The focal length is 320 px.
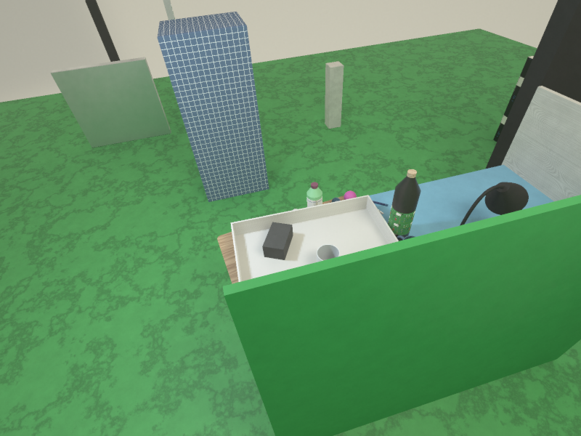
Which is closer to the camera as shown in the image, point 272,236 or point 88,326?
point 272,236

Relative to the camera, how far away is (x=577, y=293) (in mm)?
1012

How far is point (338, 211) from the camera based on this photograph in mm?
1401

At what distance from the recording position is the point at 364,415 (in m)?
1.318

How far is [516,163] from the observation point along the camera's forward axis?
1540 mm

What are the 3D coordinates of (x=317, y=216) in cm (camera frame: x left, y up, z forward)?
(-11.6, 0.5, 139.6)

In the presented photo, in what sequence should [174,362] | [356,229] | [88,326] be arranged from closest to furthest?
[356,229], [174,362], [88,326]

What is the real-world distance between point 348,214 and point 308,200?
19.1cm

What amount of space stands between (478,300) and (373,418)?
880mm

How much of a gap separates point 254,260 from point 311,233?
0.864 ft

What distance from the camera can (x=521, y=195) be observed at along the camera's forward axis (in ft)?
3.643

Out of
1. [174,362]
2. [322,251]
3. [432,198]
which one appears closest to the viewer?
[322,251]

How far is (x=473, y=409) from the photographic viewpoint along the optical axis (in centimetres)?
145.2

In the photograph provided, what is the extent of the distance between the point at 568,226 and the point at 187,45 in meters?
1.960

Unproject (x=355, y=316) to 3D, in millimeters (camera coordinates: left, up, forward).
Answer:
(-146, -220, 717)

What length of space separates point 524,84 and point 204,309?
208.3 cm

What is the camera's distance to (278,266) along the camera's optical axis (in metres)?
1.226

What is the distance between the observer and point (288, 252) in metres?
1.273

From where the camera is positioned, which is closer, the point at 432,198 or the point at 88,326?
the point at 432,198

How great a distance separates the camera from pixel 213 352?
5.639 ft

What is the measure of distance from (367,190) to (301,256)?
1541 mm

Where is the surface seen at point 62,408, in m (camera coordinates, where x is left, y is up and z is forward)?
(1.111, -0.927, 1.563)

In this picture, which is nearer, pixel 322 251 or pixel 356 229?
pixel 322 251
